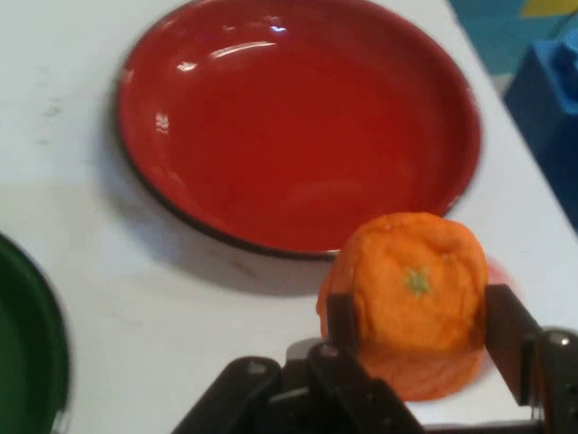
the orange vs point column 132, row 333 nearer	The orange
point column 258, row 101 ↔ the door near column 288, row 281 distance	Not in view
